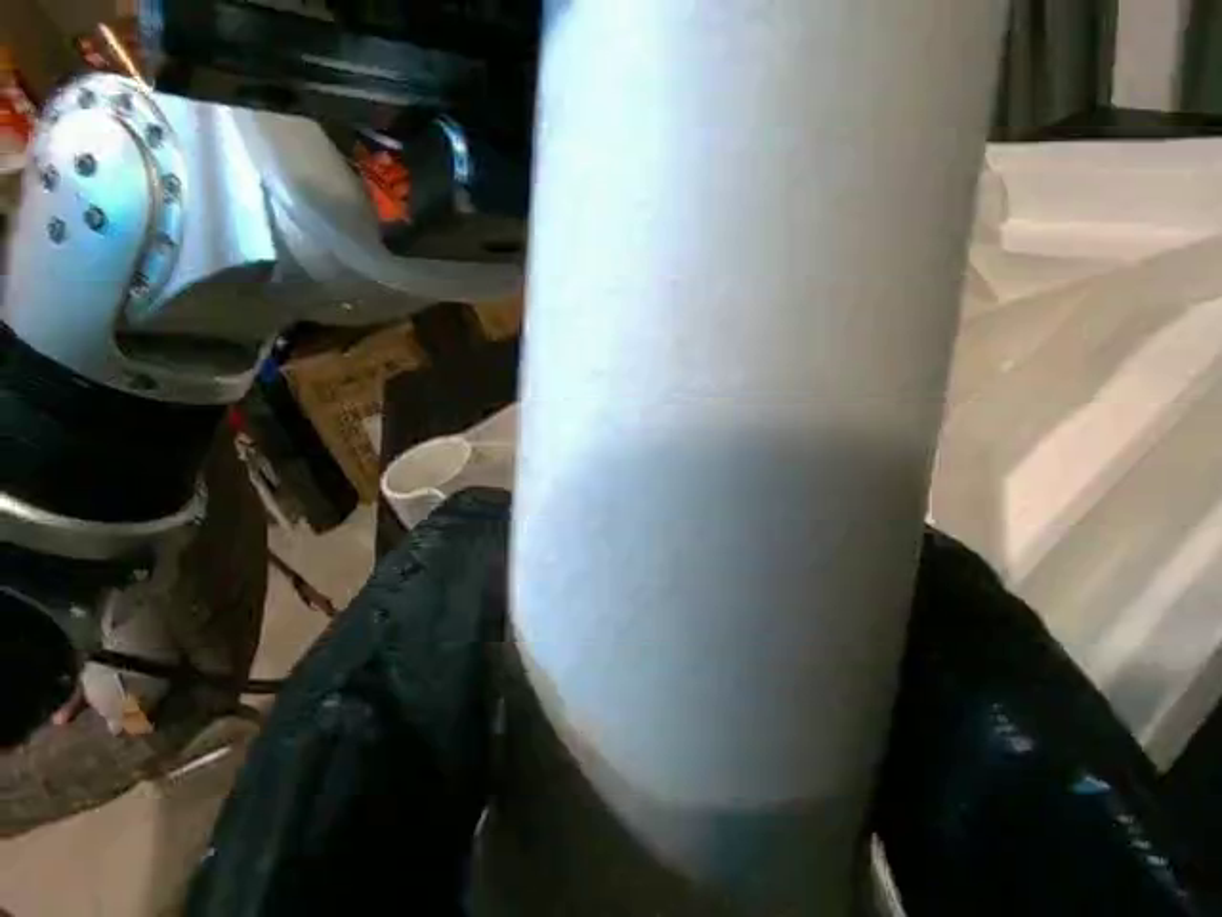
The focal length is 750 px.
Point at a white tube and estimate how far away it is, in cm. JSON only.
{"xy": [760, 163], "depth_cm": 5.8}
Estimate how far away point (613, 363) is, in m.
0.07
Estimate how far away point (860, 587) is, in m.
0.07
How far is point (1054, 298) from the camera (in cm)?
37.4
